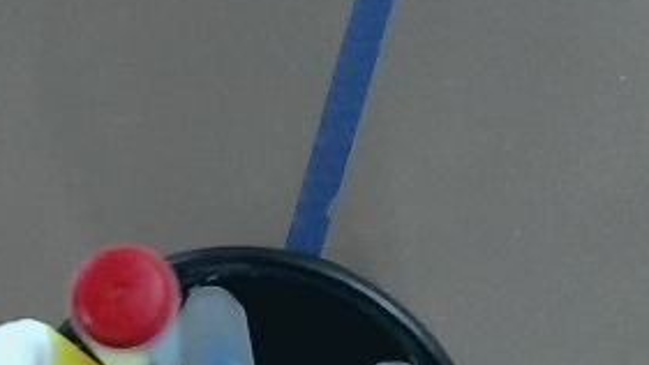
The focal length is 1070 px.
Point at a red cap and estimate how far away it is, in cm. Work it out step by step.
Position in the image: (128, 292)
Edge pixels: (72, 296), (178, 296)
Span in pixels = 178 − 72 = 106 px
Physical span ≈ 1.6 cm
Distance = focal length × physical span / span in pixels = 1070 × 1.6 / 106 = 16.2 cm
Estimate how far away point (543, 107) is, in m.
0.275
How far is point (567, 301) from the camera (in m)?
0.278
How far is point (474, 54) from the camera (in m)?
0.277
